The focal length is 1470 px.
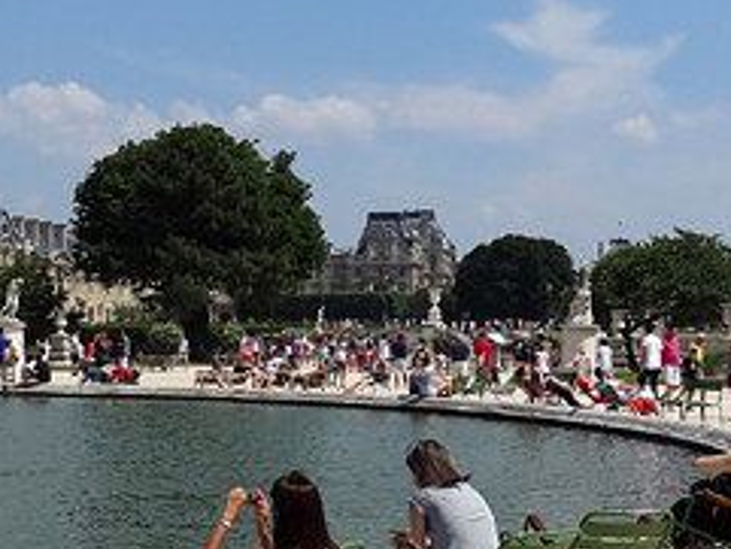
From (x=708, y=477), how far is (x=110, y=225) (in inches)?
2419

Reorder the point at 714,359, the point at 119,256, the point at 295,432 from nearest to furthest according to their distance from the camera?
1. the point at 295,432
2. the point at 714,359
3. the point at 119,256

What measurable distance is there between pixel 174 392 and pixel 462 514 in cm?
2920

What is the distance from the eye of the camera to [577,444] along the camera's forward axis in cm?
2409

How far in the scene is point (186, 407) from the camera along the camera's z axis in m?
33.1

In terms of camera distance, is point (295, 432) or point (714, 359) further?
point (714, 359)

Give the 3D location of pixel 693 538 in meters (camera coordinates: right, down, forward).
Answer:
(2.38, 1.93, 10.79)

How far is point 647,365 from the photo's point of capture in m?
29.0

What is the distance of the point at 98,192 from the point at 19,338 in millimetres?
26547

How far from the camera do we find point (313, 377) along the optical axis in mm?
39680

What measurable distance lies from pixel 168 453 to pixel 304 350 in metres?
20.4

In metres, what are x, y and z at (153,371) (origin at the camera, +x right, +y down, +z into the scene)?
(-7.75, 3.54, 52.98)

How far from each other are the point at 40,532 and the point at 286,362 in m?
27.6

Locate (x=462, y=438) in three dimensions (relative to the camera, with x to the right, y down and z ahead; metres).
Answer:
(1.67, 2.85, 25.49)

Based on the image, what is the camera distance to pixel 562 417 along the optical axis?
90.5 feet

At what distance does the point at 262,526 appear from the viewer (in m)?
7.56

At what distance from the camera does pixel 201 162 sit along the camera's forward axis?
230ft

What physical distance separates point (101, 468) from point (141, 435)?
5.64 m

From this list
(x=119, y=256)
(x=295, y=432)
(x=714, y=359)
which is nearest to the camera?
(x=295, y=432)

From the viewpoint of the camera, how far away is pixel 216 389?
37.2 m

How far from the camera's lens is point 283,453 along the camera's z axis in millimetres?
22169

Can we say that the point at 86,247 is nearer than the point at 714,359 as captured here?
No

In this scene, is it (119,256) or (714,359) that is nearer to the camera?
(714,359)
